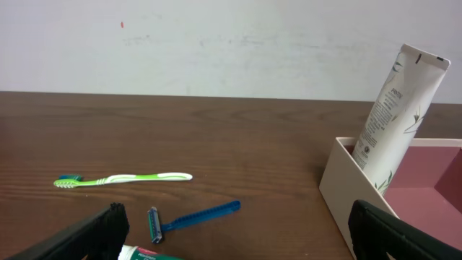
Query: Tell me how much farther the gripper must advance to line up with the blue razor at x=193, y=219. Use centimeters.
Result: 14.1 cm.
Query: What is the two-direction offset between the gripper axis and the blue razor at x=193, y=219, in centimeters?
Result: Left by 4.9 cm, down by 15.5 cm.
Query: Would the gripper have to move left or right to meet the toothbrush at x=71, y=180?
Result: Left.
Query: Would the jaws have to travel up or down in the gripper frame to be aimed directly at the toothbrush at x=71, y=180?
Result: Down.
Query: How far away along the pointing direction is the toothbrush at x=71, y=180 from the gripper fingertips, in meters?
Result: 0.193 m.
